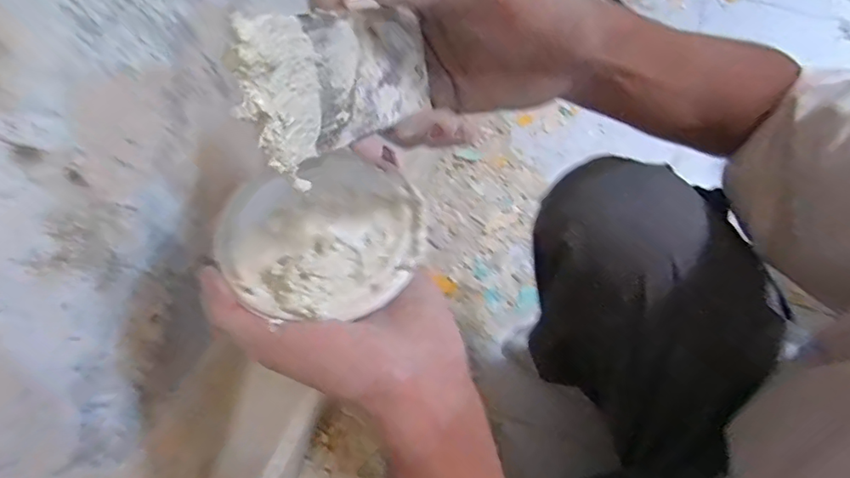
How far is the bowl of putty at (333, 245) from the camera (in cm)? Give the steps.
Edge pixels: (212, 238), (427, 237)
True size ~ 11.7 cm
Size in the image = sqrt((427 - 212)**2 + (238 - 237)**2) = 215 px
Focal length ~ 520 px
Depth = focal length * true size / size in the image = 520 * 11.7 / 215 = 28.3 cm
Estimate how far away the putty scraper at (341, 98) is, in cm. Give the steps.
Edge pixels: (237, 107), (430, 107)
True size ~ 7.6 cm
Size in the image = 430 - 237 = 193 px
Depth = focal length * true size / size in the image = 520 * 7.6 / 193 = 20.5 cm
